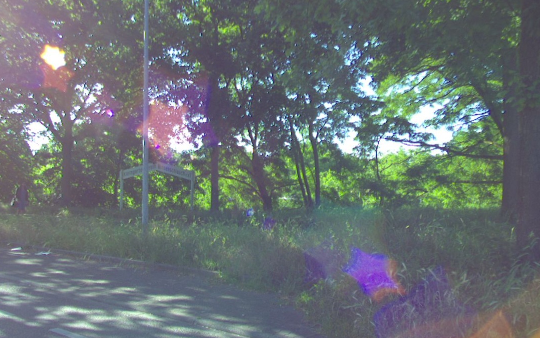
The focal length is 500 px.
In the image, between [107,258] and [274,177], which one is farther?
[274,177]

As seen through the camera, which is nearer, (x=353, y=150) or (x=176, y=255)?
(x=176, y=255)

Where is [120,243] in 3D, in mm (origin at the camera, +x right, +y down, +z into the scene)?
(-3062, 1488, 9962)

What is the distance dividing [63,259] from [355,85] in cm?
751

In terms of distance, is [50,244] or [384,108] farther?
[384,108]

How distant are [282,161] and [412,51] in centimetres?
1213

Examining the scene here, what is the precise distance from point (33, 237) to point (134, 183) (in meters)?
14.5

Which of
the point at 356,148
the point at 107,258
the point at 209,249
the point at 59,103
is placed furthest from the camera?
the point at 356,148

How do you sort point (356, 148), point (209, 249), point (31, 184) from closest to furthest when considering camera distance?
1. point (209, 249)
2. point (356, 148)
3. point (31, 184)

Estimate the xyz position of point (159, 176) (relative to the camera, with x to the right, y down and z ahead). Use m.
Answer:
(-6.48, 0.41, 28.71)

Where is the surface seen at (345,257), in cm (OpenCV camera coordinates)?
(100, 116, 692)

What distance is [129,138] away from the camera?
19685 millimetres

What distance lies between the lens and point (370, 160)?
25134 millimetres

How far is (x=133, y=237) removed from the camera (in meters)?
10.3

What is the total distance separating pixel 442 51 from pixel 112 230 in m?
7.76

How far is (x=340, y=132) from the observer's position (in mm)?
21841

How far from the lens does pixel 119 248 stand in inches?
380

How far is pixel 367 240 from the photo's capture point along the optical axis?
6.85 m

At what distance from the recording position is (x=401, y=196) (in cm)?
2469

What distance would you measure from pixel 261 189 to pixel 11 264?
17155 millimetres

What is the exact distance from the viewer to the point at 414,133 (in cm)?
2291

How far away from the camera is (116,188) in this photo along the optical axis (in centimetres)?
2899

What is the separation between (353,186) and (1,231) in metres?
17.9
